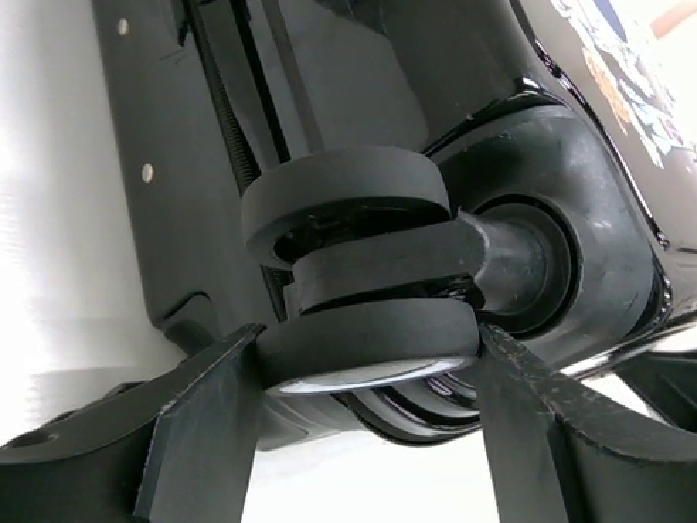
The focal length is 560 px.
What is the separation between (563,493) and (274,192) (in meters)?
0.082

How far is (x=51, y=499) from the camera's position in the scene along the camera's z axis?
2.35 inches

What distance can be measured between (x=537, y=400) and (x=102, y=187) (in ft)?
0.951

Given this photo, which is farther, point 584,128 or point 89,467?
point 584,128

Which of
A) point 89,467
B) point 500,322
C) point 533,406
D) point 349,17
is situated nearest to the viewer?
point 89,467

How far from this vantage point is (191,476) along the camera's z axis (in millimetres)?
98

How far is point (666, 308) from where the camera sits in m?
0.197

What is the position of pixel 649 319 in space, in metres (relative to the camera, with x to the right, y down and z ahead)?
(0.110, 0.021, 0.192)

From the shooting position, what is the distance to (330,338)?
11.7cm

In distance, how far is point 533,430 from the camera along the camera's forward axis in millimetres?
91

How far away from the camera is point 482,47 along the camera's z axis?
0.181 meters

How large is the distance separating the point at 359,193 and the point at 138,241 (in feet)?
0.729

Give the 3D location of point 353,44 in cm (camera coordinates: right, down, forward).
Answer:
(0.3, -8.2, 21.0)

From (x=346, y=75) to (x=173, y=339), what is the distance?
0.519 feet

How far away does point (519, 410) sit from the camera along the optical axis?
0.101 meters

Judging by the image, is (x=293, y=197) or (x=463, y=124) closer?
(x=293, y=197)

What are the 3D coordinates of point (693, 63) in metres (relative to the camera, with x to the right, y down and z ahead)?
(0.510, -0.294, 0.774)

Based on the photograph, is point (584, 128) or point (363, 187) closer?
point (363, 187)

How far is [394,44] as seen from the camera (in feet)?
0.650

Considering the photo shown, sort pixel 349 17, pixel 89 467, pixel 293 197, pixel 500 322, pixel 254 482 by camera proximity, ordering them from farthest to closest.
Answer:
pixel 254 482 > pixel 349 17 > pixel 500 322 > pixel 293 197 > pixel 89 467

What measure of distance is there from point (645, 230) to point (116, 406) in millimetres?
182

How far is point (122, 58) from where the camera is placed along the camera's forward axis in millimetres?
332

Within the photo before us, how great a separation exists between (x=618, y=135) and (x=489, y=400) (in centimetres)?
15.1
